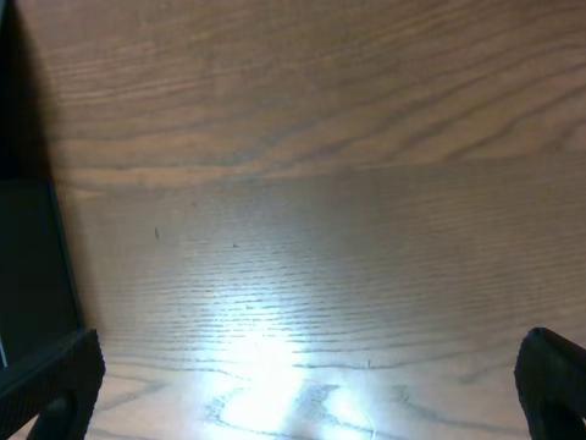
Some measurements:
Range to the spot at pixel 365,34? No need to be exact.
Around 29 cm.
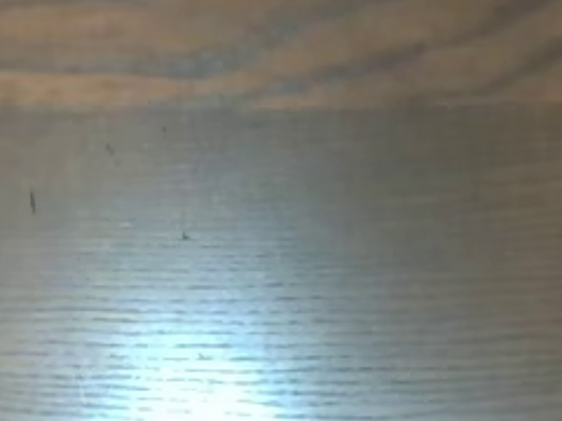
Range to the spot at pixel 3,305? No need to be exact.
Around 35 cm.
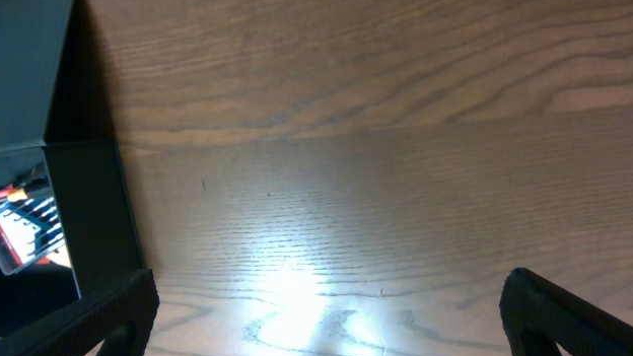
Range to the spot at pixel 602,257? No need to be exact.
Around 29 cm.
